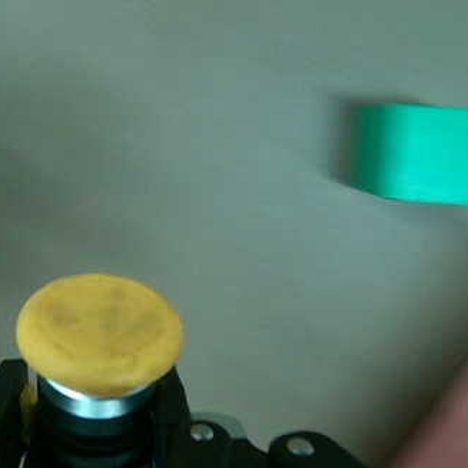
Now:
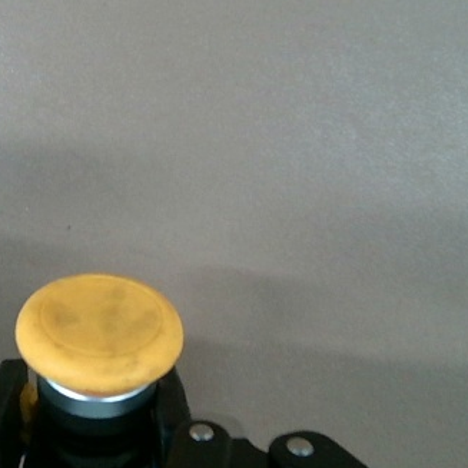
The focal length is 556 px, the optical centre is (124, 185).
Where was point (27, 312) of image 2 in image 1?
moved
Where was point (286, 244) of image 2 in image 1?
out of view
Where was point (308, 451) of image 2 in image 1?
on the gripper
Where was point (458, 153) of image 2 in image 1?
out of view
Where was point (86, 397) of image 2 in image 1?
moved
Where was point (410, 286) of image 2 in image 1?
out of view
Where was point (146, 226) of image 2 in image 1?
out of view
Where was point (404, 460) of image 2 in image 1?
out of view
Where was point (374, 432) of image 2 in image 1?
out of view
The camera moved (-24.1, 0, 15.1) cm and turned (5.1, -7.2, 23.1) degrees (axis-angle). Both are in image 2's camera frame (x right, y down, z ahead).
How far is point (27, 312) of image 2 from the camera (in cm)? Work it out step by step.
Match in image 1: it moved, so can't triangulate
Depth: about 13.5 cm
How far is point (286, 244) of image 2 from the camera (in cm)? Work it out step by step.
Match in image 1: out of view, so can't triangulate
Depth: about 20.7 cm
